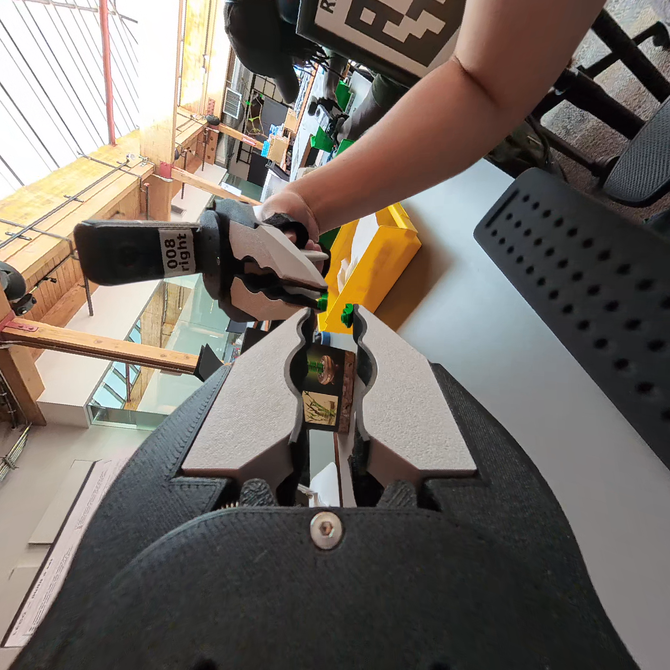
Query: Which sits closer to the camera, pixel <340, 177> or pixel <0, 54>, in this frame?
Result: That would be pixel <340, 177>.
Query: Could you work out the distance between pixel <5, 270> and pixel <532, 67>?
Result: Roughly 3.99 m in a straight line.
Query: Pick the farther one: pixel <293, 30> or pixel <5, 270>.
Result: Pixel <5, 270> sits farther back.
Query: What's the camera depth reading for pixel <532, 67>?
Result: That's 0.23 m.
Query: Pixel <139, 335> or pixel <5, 246>, which one's closer?
Result: Pixel <5, 246> is closer.
Query: How far is pixel <0, 54> from pixel <5, 246>?
Result: Just about 3.03 m.
Query: how far apart pixel <139, 335> and pixel <340, 177>
Result: 5.56 m or so.
